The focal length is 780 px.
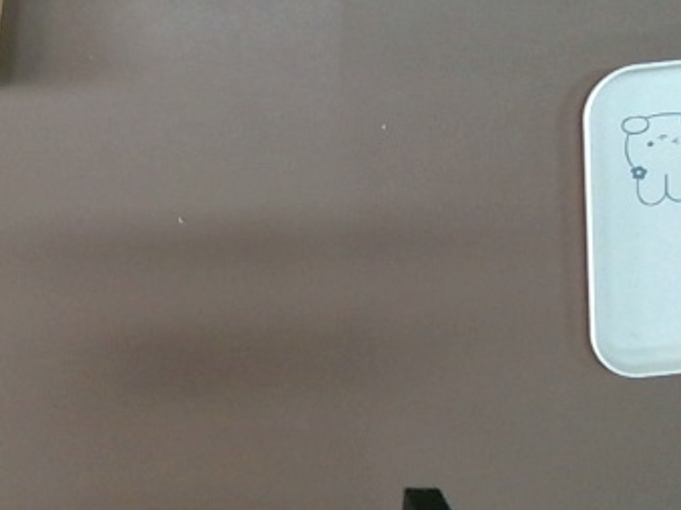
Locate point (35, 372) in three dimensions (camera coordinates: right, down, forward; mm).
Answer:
(-223, 86, 548)

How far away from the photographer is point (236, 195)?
21.16 inches

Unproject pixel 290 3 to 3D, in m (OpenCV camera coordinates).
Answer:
(-0.034, -0.169, 0.513)

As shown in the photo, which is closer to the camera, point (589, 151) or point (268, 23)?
point (268, 23)

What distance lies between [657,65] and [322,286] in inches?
10.64

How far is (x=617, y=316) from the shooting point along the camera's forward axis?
58.8 centimetres

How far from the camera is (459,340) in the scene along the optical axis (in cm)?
58.0

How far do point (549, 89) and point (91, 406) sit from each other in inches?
15.50

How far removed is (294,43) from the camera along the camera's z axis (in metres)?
0.519

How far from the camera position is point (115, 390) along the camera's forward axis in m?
0.558

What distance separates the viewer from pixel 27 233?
1.723ft

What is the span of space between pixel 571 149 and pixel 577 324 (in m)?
0.126

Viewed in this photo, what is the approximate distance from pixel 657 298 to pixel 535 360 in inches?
3.75

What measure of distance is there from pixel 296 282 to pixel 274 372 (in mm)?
69

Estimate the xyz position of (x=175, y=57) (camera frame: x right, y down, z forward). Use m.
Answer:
(-0.112, -0.134, 0.512)

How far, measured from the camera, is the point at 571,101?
55.1 centimetres

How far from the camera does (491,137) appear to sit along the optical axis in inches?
21.65

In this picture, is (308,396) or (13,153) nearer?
(13,153)

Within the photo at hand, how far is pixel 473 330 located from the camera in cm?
58.0

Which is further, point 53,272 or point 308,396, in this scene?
point 308,396
